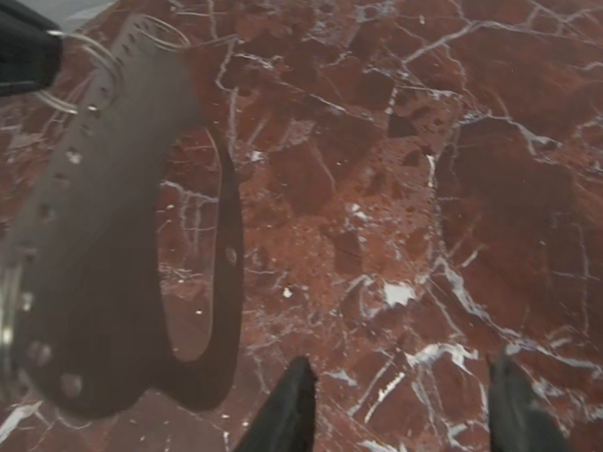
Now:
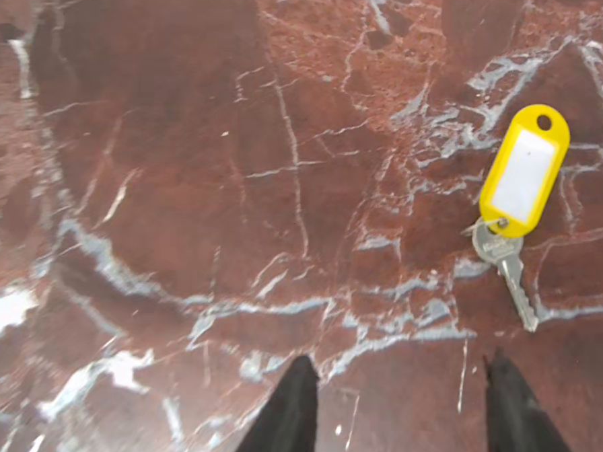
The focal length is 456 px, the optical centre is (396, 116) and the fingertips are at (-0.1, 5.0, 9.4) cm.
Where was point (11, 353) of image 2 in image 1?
[395, 318]
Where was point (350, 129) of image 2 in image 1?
out of view
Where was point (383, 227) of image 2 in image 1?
out of view
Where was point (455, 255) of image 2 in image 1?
out of view
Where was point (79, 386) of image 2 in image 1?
[430, 353]
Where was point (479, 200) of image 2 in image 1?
out of view
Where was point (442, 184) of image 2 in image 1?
out of view
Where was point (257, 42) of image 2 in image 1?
[569, 198]
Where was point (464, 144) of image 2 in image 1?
out of view
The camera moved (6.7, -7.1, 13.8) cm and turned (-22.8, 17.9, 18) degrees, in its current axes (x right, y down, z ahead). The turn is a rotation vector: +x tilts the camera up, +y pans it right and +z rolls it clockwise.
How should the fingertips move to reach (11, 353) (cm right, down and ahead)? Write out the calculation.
Match in image 1: (395, 318)
Lens distortion: small
Corrected for the turn = (395, 318) rotated by (22.8, -17.9, -18) degrees = (288, 142)
Disparity in x = 288 − 11 = 277 px
Pixels from centre = 288 − 396 = -108 px
Depth = (focal length × move right − pixels from centre × move ahead) ÷ disparity = (456 × 6.7 − (-108) × 13.8) ÷ 277 = (3055.2 − (-1490.4)) ÷ 277 = 4545.6 ÷ 277 = 16.4 cm
Right of the camera ≈ -13.9 cm
Down from the camera ≈ 8.0 cm
From the fingertips = (right, down, depth) − fingertips = (-13.9, 8.0, 16.4) − (-0.1, 5.0, 9.4) = (-13.8, 3.0, 7.0) cm
Between the fingers? no
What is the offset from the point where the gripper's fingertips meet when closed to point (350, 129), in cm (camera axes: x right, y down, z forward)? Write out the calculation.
Match in image 1: out of view, so can't triangulate
Estimated depth ≈ 17.9 cm
Right of the camera = (x − centre x) × depth ÷ focal length = (350 − 396) × 17.9 ÷ 456 = -1.8 cm
Down from the camera = (y − centre y) × depth ÷ focal length = (129 − 116) × 17.9 ÷ 456 = 0.5 cm
From the fingertips = (right, down, depth) − fingertips = (-1.8, 0.5, 17.9) − (-0.1, 5.0, 9.4) = (-1.7, -4.5, 8.5) cm
Between the fingers? no
